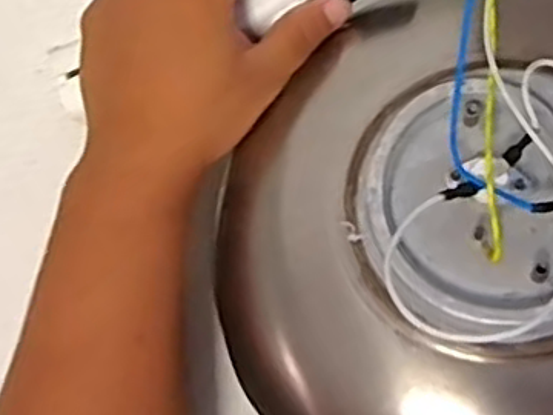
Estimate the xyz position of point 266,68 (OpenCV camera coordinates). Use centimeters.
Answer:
(-0.4, -5.6, 35.4)

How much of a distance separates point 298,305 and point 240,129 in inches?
2.91

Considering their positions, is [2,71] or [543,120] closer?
[543,120]

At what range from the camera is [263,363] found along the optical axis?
1.157 feet

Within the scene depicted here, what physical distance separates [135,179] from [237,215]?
0.046 meters

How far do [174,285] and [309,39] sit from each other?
113 millimetres

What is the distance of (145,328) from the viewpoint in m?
0.331

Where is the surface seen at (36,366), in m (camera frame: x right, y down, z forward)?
(-0.089, 0.058, 0.339)

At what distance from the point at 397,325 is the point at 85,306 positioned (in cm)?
11.6

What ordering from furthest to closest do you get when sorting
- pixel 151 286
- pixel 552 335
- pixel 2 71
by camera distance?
pixel 2 71 > pixel 151 286 > pixel 552 335

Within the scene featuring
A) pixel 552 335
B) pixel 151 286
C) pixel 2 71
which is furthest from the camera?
pixel 2 71

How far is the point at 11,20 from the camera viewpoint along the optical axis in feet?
1.544

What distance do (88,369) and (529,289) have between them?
16.1cm

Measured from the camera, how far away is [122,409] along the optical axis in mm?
325

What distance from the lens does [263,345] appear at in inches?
13.89

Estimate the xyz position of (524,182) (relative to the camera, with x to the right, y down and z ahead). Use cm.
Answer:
(9.1, -0.9, 31.7)

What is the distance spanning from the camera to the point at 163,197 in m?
0.341

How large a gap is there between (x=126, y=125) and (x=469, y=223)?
13.8 centimetres

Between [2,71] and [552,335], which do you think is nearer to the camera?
[552,335]

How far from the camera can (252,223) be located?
0.360 meters

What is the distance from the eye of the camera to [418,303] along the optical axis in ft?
1.016

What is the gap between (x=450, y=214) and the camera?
324 millimetres

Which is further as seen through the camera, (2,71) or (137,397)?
(2,71)
